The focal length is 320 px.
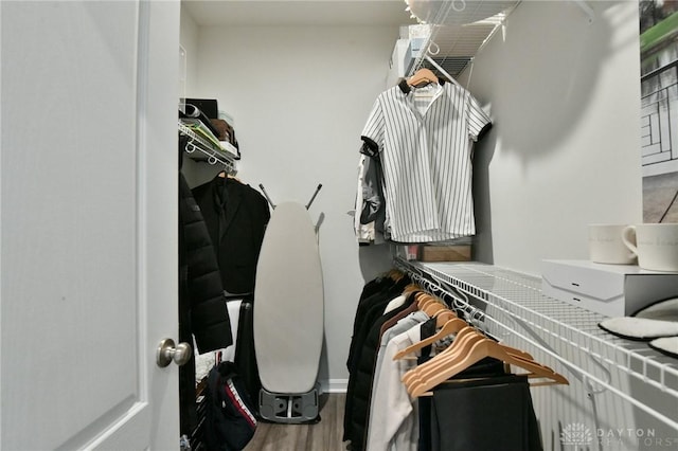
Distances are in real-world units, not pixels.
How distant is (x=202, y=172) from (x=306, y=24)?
4.31ft

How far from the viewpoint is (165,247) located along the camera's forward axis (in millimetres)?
794

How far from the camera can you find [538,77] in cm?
110

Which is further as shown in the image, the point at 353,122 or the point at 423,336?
the point at 353,122

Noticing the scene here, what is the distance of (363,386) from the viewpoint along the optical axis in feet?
3.92

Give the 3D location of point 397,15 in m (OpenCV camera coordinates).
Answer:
(0.41, -1.45, 2.19)

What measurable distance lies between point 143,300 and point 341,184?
1.72m

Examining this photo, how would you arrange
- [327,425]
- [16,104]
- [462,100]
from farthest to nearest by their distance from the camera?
[327,425], [462,100], [16,104]

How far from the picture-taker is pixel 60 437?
485 millimetres

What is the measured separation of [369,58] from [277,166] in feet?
3.39

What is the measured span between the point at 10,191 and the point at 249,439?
1.73 meters

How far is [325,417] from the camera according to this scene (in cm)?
192

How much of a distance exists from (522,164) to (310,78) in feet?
5.45

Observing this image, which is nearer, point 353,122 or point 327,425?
point 327,425

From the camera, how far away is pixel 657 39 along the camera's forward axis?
25.6 inches

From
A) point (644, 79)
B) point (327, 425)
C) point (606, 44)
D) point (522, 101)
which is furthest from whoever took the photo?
point (327, 425)

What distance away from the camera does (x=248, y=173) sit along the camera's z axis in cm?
229

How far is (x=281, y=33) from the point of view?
7.61 ft

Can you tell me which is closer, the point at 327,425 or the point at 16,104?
the point at 16,104

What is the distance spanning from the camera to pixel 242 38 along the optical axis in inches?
91.4

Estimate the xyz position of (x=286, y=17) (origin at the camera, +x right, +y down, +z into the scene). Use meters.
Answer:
(-0.37, -1.47, 2.23)

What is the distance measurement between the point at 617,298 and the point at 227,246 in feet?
6.45

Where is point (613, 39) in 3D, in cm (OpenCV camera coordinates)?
(69, -46, 79)
